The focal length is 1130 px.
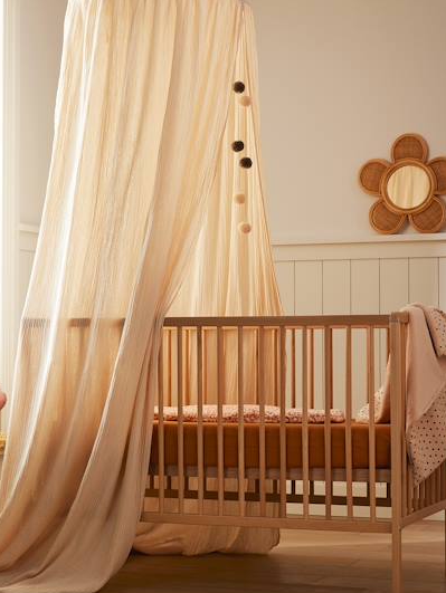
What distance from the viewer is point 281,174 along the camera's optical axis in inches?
201

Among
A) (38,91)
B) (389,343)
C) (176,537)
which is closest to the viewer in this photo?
(389,343)

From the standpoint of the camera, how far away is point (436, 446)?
326 cm

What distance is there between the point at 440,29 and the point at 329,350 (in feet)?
7.12

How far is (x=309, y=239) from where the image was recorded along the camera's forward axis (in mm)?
4979

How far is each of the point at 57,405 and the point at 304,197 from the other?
2071 millimetres

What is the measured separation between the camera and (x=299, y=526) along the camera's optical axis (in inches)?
126

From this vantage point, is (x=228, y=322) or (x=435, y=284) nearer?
(x=228, y=322)

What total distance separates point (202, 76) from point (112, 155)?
364 mm

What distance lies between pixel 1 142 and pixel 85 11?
102cm

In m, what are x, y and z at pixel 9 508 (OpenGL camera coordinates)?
(-0.61, -0.60, -3.24)

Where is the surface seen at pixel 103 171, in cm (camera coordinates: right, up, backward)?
(-35, 37, -335)

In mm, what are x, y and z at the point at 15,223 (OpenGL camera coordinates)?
(-795, 278, -4343)

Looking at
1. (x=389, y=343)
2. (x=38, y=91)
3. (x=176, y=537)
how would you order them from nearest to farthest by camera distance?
(x=389, y=343)
(x=176, y=537)
(x=38, y=91)

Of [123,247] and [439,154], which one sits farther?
[439,154]

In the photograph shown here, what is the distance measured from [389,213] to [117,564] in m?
2.27

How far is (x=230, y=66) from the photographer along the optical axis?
3422 millimetres

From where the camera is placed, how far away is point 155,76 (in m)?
3.36

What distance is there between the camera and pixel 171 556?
3841mm

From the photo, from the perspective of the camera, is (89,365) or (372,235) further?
(372,235)

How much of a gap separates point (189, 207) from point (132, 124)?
11.6 inches

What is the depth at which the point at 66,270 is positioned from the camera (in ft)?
10.9

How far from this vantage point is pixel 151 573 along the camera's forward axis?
140 inches
